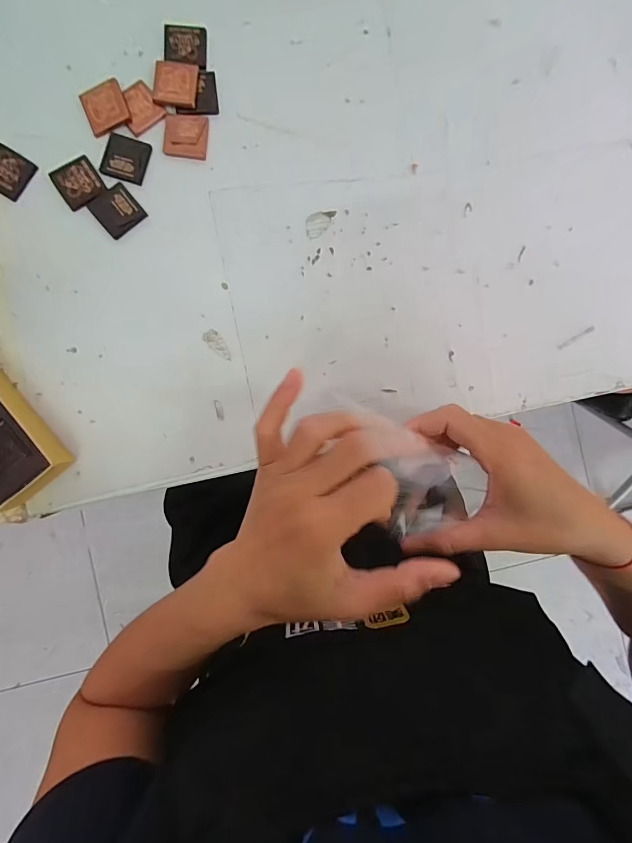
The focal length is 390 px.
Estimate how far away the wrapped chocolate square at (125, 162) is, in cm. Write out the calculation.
Edges: (103, 153), (147, 167)
Actual size ≈ 3.7 cm
Apparent size = √((147 - 103)² + (167 - 153)²) = 46 px
Depth = focal length × actual size / apparent size = 390 × 3.7 / 46 = 31.4 cm
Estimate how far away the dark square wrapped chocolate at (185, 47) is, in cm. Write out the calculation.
Edges: (199, 26), (199, 69)
Actual size ≈ 3.5 cm
Apparent size = 69 - 26 = 43 px
Depth = focal length × actual size / apparent size = 390 × 3.5 / 43 = 31.7 cm
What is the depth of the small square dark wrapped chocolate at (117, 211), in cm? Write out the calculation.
Edges: (101, 193), (132, 229)
Actual size ≈ 3.8 cm
Apparent size = √((132 - 101)² + (229 - 193)²) = 48 px
Depth = focal length × actual size / apparent size = 390 × 3.8 / 48 = 30.9 cm
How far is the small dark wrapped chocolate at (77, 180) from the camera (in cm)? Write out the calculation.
Edges: (64, 164), (90, 202)
Actual size ≈ 3.7 cm
Apparent size = √((90 - 64)² + (202 - 164)²) = 46 px
Depth = focal length × actual size / apparent size = 390 × 3.7 / 46 = 31.4 cm
